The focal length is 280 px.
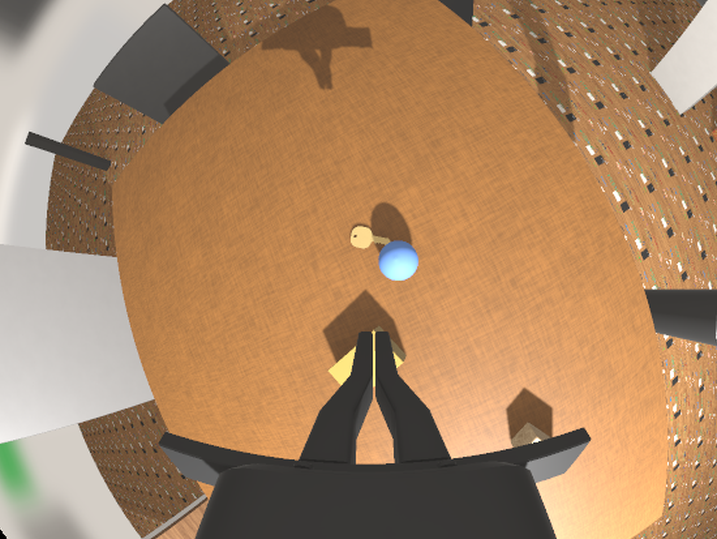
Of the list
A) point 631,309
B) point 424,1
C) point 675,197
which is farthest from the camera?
point 675,197

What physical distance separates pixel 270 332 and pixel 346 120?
287 millimetres

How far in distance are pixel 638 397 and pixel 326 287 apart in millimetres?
440

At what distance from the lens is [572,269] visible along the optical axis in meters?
0.251

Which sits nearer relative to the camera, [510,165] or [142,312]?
[510,165]

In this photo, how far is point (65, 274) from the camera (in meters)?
0.766

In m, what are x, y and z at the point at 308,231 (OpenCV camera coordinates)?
(-0.060, -0.045, 0.335)

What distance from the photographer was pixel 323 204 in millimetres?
331

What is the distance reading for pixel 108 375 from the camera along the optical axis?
0.811 m

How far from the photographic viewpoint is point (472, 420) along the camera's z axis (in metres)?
0.273

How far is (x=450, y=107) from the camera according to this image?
295mm

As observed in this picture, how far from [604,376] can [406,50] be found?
19.84 inches

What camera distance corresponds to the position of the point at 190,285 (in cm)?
38.5

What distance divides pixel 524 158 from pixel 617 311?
21.5 cm

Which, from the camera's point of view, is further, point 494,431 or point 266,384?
point 266,384

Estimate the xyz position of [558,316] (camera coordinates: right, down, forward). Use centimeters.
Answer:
(21.9, 5.3, 25.4)

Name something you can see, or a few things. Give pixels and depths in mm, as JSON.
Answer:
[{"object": "ball", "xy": [398, 260], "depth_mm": 264}, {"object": "key", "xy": [365, 238], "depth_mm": 312}]

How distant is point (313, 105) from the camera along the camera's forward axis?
1.130 feet
